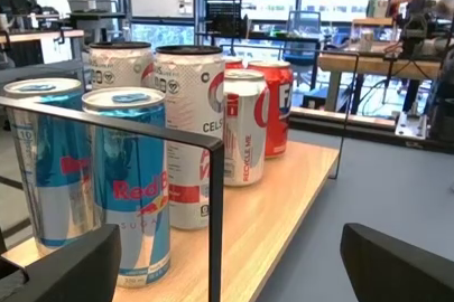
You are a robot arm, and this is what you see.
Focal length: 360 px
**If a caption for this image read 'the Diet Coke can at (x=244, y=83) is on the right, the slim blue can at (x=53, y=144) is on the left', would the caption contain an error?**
no

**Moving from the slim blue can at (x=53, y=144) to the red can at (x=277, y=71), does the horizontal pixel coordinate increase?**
yes

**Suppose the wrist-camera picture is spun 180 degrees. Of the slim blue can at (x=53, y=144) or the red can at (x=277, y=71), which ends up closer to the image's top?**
the slim blue can

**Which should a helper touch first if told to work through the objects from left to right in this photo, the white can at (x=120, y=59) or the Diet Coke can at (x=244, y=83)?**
the white can

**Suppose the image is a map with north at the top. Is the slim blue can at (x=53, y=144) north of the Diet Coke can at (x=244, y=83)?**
no

